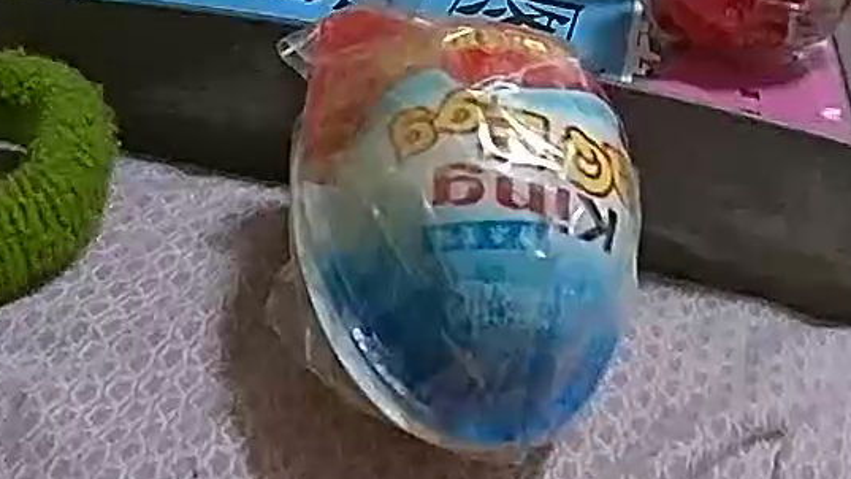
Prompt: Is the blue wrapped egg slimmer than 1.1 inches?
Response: no

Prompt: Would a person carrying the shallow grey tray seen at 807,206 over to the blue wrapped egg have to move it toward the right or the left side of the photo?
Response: left

